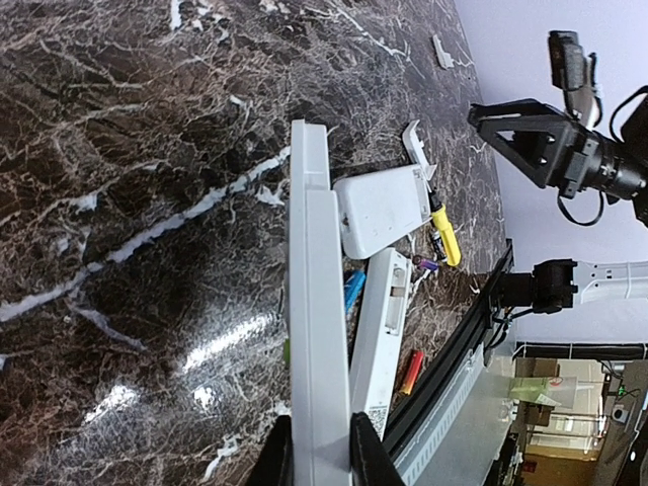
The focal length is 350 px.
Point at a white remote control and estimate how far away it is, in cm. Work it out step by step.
Pixel: (315, 305)
Endpoints: (288, 304), (343, 303)
Apparent span = sqrt((343 - 288)^2 + (304 - 303)^2) = 55 px
Real span ≈ 1.5 cm
Distance from the camera = focal length * real span / apparent span = 350 * 1.5 / 55 = 9.5 cm
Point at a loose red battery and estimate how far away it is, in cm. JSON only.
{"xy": [410, 372], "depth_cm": 29.2}
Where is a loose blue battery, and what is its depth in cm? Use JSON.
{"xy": [353, 289], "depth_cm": 22.6}
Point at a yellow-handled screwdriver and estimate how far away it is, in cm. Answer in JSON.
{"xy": [446, 238], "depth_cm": 34.8}
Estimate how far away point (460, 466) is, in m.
0.444
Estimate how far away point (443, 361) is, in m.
0.373
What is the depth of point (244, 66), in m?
0.175
